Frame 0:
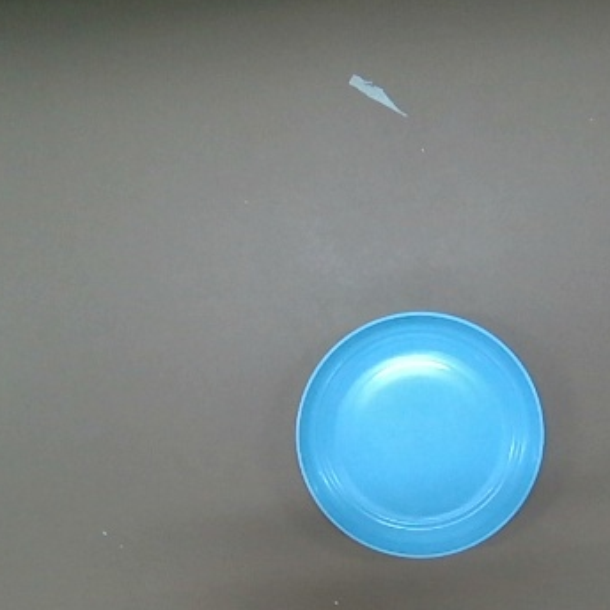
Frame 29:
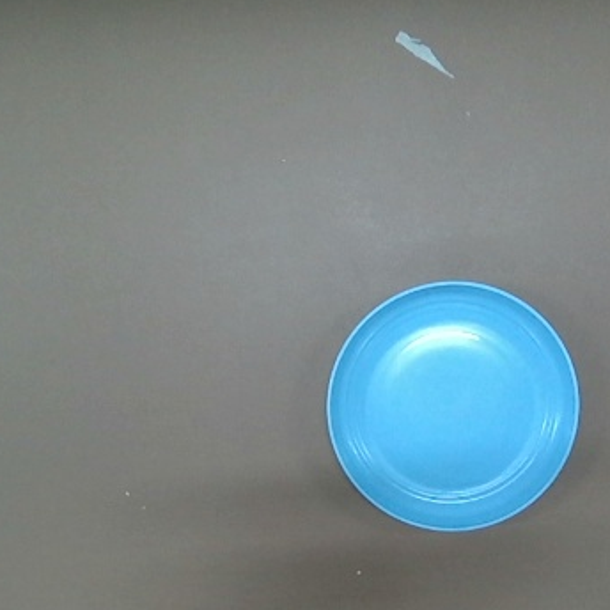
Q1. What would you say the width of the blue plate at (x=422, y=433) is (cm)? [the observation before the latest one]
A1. 19.7

